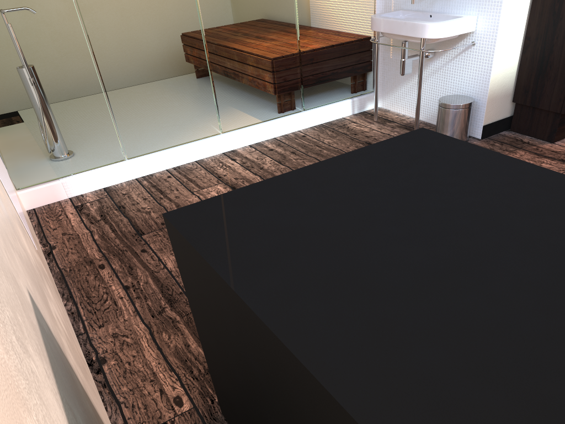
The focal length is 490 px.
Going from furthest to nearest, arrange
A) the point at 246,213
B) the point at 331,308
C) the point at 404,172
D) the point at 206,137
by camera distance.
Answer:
1. the point at 206,137
2. the point at 404,172
3. the point at 246,213
4. the point at 331,308

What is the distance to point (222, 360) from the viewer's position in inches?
47.4

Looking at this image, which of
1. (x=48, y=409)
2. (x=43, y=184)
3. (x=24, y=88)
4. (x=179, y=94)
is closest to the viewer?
(x=48, y=409)

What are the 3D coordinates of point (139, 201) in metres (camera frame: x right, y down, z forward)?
(-0.85, -0.18, 2.92)

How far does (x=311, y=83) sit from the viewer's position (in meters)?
3.63

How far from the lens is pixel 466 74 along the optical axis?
320 centimetres

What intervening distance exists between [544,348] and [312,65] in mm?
3198

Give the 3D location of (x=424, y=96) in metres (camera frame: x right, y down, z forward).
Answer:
(1.04, -0.99, 3.58)

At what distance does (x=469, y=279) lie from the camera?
81cm

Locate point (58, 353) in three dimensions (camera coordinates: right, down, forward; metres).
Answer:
(-0.47, 0.25, 1.02)

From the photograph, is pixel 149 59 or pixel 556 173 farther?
pixel 149 59

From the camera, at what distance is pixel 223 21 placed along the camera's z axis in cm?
308

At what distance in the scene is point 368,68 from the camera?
384 centimetres

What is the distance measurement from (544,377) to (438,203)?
470 mm

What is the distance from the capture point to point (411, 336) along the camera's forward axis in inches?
28.2

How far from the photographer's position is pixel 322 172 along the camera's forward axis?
121 cm

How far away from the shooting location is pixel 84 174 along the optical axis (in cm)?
302

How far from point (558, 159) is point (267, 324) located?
2805mm

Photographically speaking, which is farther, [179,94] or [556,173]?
[179,94]

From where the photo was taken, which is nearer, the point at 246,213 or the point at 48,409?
the point at 48,409

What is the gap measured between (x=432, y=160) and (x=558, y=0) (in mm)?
2282

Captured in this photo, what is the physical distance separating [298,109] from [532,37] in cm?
159

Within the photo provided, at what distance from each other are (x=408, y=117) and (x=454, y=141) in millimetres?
2585
